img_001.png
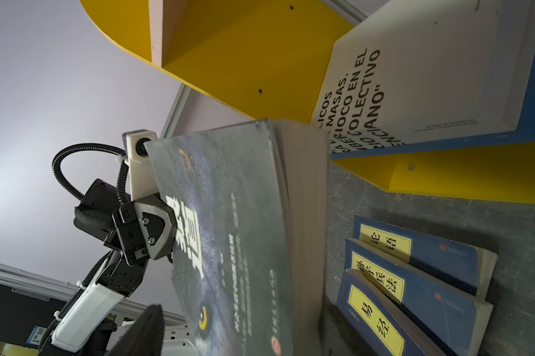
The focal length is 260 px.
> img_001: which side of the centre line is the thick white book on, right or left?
Right
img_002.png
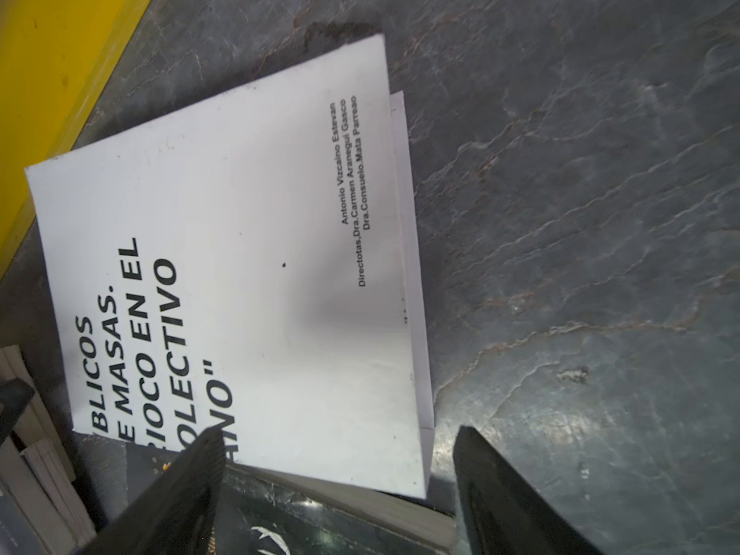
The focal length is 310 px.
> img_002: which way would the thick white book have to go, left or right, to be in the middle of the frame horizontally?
Right
